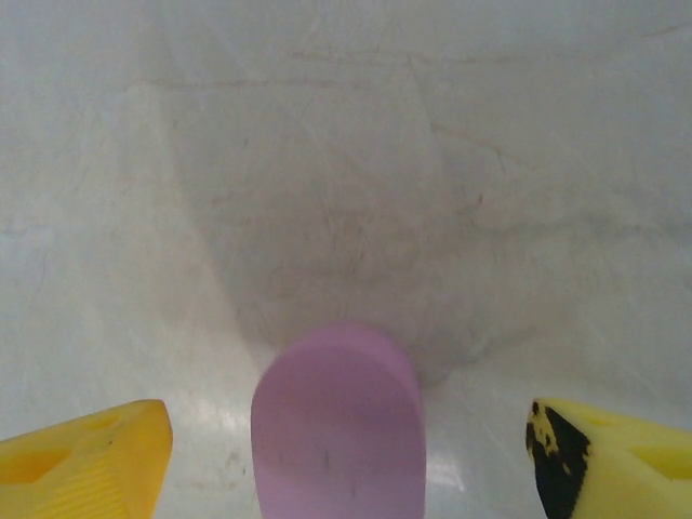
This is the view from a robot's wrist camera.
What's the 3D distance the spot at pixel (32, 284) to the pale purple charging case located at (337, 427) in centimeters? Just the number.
10.8

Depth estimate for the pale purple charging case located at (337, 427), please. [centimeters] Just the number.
9.2

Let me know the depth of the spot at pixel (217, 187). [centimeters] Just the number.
11.7

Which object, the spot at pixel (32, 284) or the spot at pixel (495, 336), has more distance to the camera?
spot at pixel (32, 284)

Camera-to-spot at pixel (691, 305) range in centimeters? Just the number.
10.1

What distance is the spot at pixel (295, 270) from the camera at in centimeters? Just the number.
11.7

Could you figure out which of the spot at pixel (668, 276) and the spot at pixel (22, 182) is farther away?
spot at pixel (22, 182)

